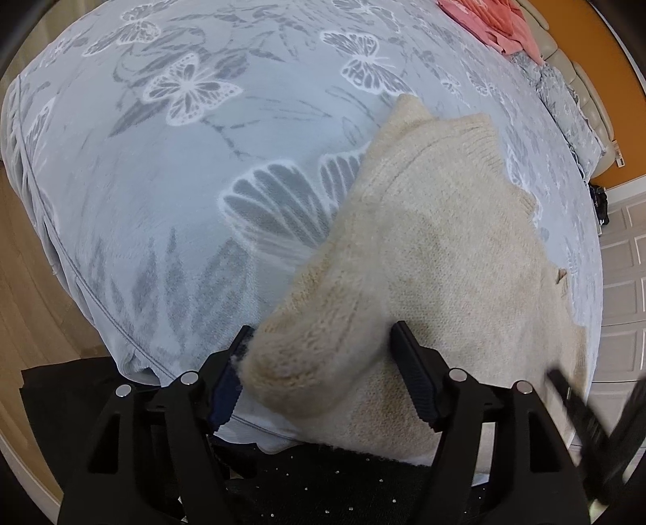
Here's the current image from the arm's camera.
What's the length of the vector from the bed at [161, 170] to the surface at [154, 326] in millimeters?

Roughly 78 millimeters.

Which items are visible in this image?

A bed with a butterfly-patterned cover, a cream knitted garment, a patterned pillow, a coral-coloured cloth, and black robotic grippers are visible.

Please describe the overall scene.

The photo shows a bedroom in which a cream knitted garment lies on a bed with a pale blue-grey, butterfly-patterned cover. Black robotic grippers reach in from the lower edge and hold the near side of the garment. A padded headboard, an orange wall and a pale panelled surface appear towards the right, and wood-look flooring is visible on the left.

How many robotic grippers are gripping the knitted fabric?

Two grippers.

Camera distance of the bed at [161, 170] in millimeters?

Around 102 millimeters.

